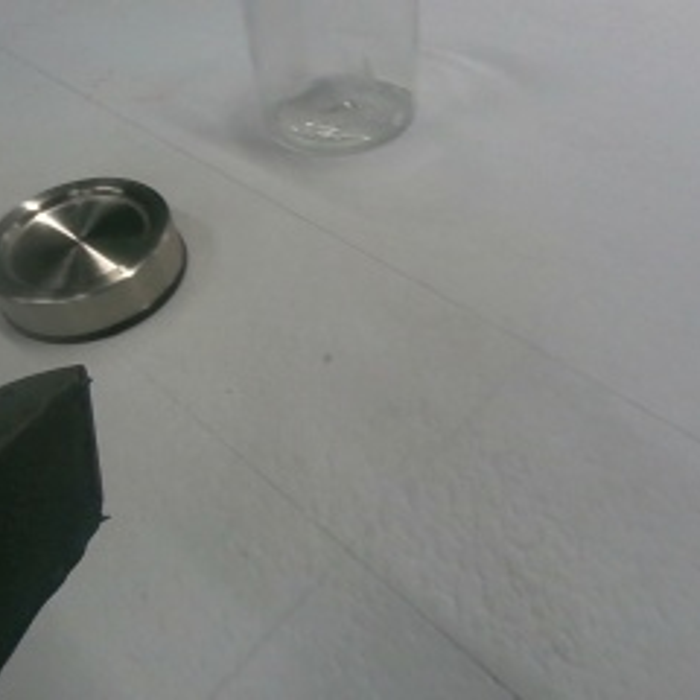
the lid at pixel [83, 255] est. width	6.5 cm
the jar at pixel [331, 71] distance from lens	27.1 cm
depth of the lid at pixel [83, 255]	22.9 cm
